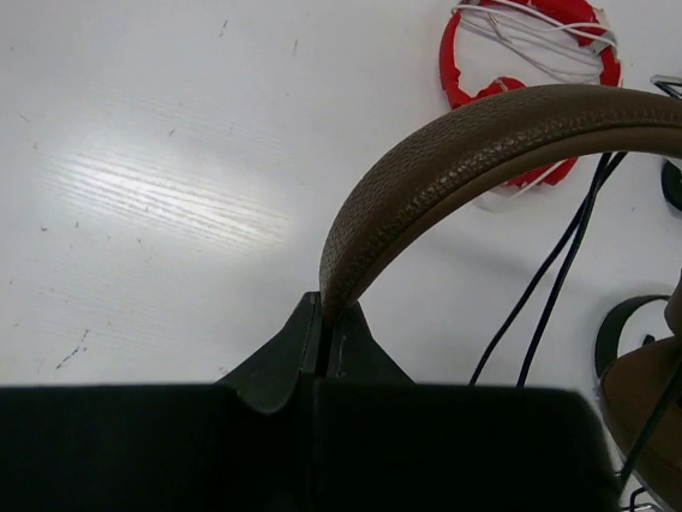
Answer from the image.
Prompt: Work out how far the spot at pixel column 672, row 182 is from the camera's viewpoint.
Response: Around 0.468 m.

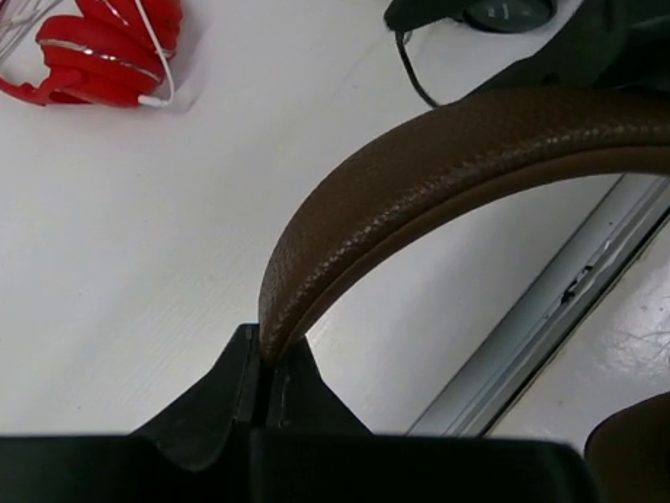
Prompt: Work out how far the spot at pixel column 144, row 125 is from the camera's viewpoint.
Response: Around 0.460 m.

